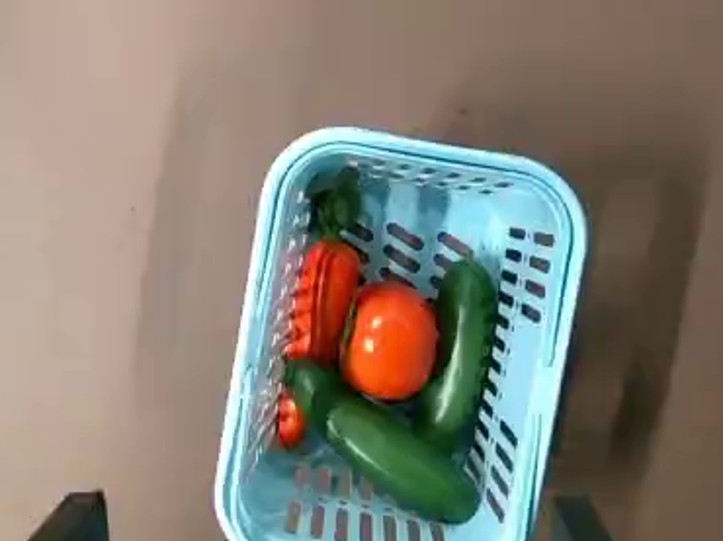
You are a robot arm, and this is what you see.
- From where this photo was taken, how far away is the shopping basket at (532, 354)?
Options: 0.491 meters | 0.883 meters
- 0.491 meters
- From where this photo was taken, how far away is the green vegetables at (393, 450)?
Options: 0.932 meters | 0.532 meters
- 0.532 meters
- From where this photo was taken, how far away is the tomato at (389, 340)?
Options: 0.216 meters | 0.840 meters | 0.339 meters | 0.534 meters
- 0.534 meters
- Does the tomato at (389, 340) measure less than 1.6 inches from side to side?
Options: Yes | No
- No
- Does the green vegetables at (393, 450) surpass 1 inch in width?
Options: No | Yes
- Yes
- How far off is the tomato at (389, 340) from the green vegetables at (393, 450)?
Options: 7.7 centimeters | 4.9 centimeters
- 7.7 centimeters
